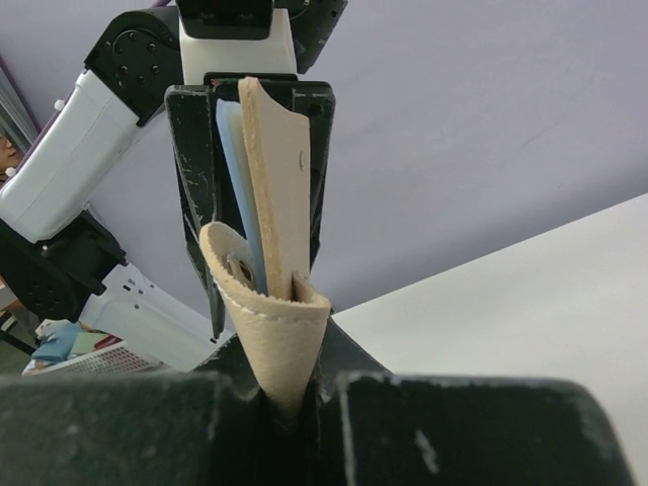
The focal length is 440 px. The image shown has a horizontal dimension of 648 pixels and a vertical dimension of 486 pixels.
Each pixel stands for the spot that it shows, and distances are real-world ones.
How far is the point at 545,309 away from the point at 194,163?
1.763ft

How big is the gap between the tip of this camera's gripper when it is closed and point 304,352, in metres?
0.08

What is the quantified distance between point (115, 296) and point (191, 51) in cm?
28.5

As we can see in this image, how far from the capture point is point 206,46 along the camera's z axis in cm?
22.2

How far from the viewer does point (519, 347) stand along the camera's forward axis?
561mm

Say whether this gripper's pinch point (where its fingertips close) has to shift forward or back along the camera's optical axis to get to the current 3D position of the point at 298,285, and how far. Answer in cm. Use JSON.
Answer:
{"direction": "back", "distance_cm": 6.1}

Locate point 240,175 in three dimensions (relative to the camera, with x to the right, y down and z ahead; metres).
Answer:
(-0.016, -0.012, 0.080)

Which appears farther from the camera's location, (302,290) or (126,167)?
(126,167)

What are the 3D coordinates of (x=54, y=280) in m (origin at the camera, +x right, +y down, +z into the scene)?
(-0.249, 0.035, 0.387)

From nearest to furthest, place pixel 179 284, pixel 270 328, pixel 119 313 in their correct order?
pixel 270 328, pixel 119 313, pixel 179 284

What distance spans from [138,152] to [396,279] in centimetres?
49.6

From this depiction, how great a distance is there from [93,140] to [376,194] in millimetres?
482

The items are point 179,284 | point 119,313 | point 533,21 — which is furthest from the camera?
point 179,284

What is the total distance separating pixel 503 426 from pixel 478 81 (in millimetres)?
707

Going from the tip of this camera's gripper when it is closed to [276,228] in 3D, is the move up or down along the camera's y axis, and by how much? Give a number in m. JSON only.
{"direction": "up", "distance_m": 0.020}

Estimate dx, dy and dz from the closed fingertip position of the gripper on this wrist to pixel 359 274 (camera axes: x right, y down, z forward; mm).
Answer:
(75, 41, 653)

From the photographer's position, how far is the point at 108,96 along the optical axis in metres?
0.30

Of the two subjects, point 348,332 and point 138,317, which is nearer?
point 138,317

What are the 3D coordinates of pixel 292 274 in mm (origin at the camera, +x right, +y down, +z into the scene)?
(-7, 6, 88)

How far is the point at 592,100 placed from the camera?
0.68m

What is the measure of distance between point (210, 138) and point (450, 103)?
0.54 m

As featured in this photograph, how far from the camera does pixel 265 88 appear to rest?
219mm

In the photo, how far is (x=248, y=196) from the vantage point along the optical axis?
8.0 centimetres

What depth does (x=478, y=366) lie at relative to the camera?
56.3 cm

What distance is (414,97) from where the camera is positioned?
2.177ft

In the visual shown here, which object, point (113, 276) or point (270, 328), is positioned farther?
point (113, 276)

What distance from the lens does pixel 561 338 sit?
0.55 meters
